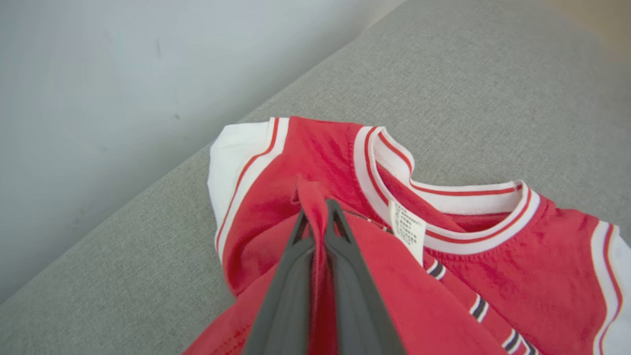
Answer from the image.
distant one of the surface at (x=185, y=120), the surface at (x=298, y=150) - The surface at (x=185, y=120)
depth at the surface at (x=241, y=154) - 19.1 cm
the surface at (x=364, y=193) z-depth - 17.0 cm
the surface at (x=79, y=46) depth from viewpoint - 18.9 cm
